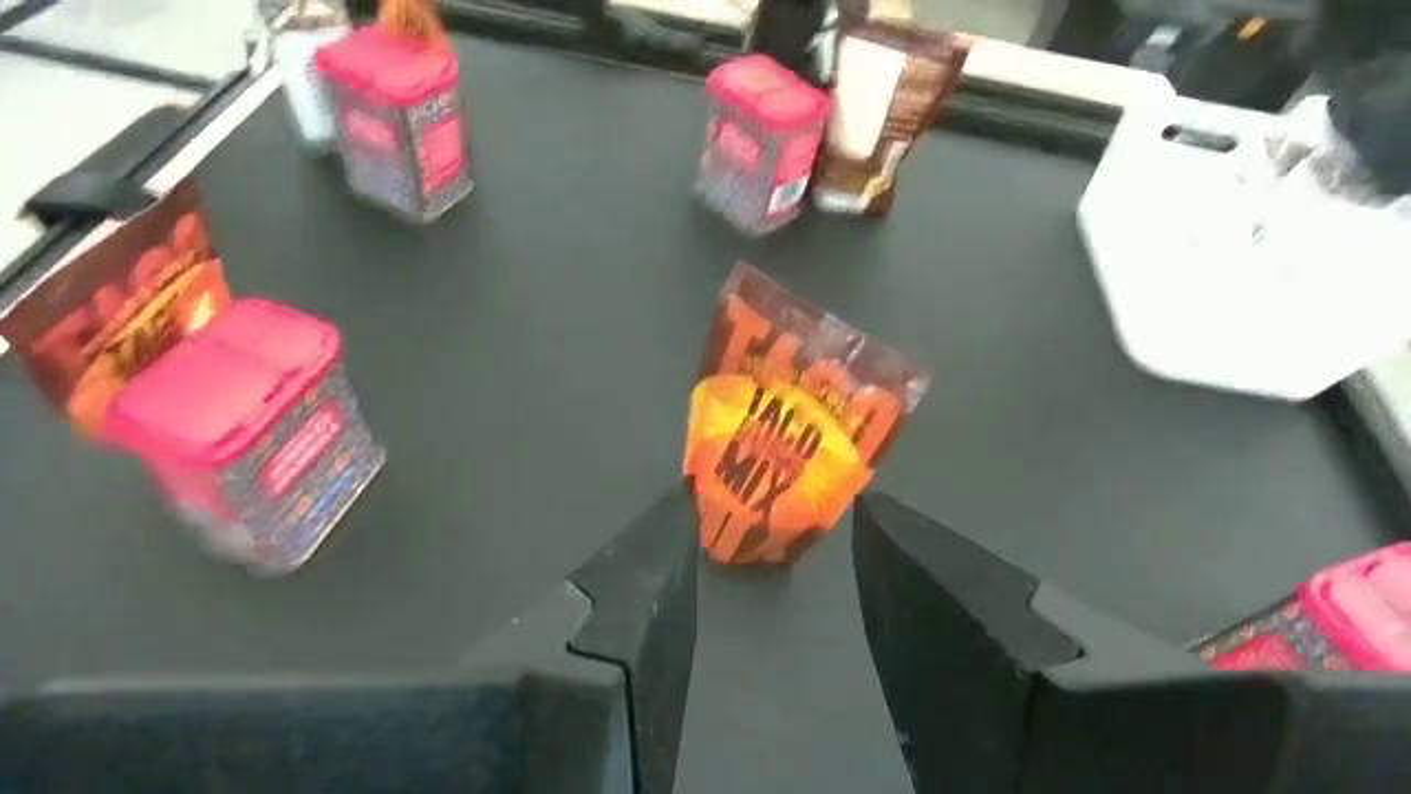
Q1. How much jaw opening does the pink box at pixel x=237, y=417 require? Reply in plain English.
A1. It's about 3.2 inches across.

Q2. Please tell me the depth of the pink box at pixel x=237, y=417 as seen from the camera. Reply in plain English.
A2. Roughly 9.1 inches from the viewpoint.

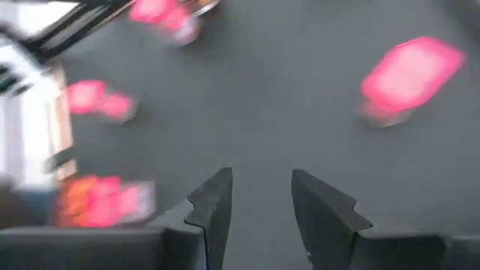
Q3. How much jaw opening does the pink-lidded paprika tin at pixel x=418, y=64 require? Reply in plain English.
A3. It's about 3.1 inches across.

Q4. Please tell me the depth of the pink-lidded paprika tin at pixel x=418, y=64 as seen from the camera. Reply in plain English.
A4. Roughly 9.4 inches from the viewpoint.

